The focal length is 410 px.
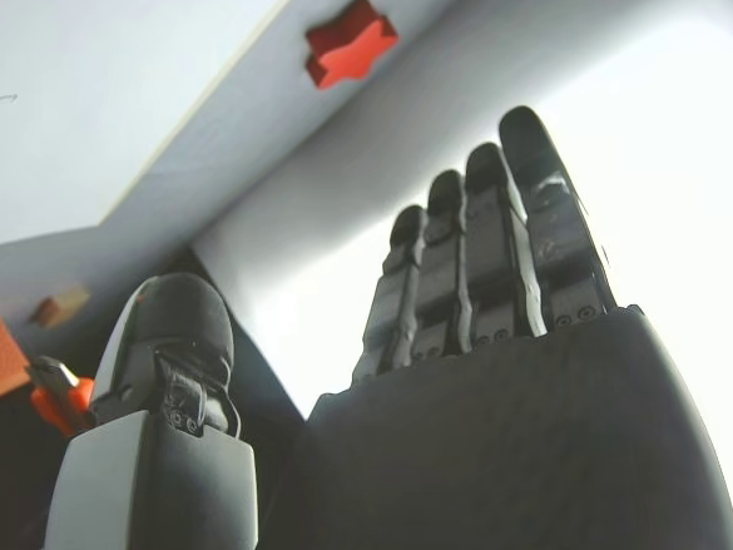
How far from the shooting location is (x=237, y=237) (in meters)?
0.47

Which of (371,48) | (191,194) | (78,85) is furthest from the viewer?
(191,194)

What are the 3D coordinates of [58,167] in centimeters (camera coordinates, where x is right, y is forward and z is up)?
(-15.3, 22.2, 5.4)

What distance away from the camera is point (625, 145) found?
0.988ft

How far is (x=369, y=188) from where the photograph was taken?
389 mm

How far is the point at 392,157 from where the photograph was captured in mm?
372

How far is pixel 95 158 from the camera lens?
233 mm

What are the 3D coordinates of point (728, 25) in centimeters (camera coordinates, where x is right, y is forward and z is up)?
(24.6, 26.0, 17.1)

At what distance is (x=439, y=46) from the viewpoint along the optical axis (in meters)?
0.33

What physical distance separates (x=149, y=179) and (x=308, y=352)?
9.43 inches

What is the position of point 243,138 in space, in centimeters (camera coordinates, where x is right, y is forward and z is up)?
(-9.0, 31.9, 10.0)

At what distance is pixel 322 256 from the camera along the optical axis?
1.402 ft

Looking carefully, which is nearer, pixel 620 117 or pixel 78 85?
pixel 78 85

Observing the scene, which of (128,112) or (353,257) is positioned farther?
(353,257)

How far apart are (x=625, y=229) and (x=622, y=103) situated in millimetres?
95

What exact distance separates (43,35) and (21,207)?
0.401 ft

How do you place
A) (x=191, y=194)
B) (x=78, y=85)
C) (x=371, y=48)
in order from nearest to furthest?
(x=78, y=85) → (x=371, y=48) → (x=191, y=194)

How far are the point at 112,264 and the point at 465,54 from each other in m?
0.37

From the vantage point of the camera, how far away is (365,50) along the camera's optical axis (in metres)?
0.26

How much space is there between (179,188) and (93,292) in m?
0.20

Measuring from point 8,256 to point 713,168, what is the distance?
486 millimetres

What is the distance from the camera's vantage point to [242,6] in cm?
18.9

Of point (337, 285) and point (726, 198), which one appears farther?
point (337, 285)
